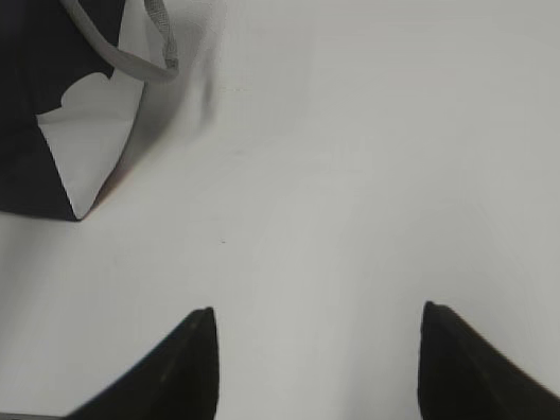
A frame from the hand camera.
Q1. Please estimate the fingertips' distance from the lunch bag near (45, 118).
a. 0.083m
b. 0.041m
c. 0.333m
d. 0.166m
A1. c

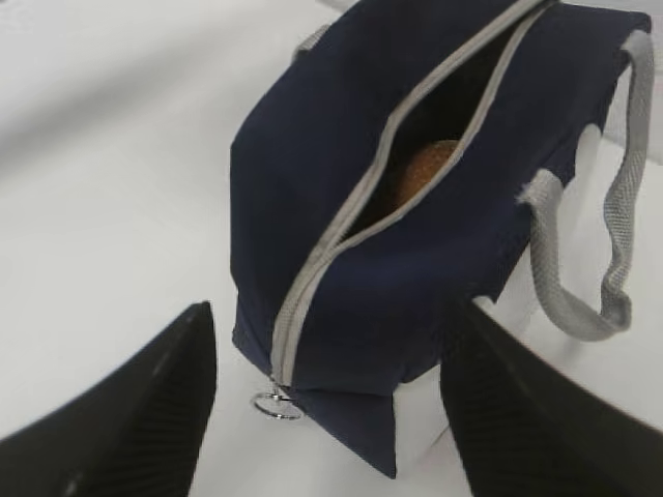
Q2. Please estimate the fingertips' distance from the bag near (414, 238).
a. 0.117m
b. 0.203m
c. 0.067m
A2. c

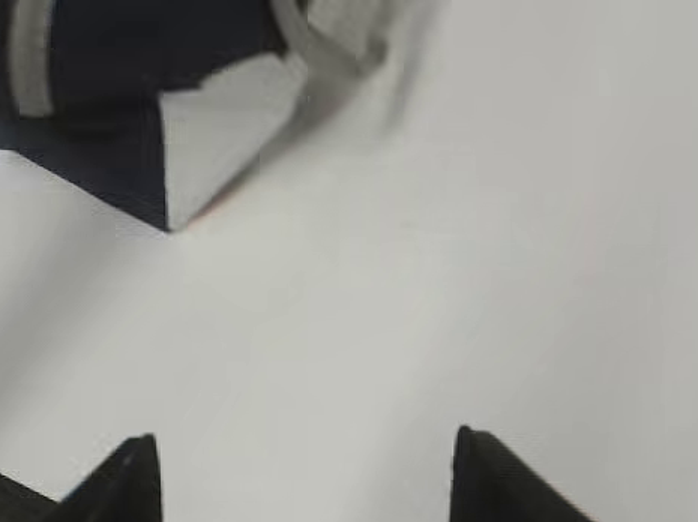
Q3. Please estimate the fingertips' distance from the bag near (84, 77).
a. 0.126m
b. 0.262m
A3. b

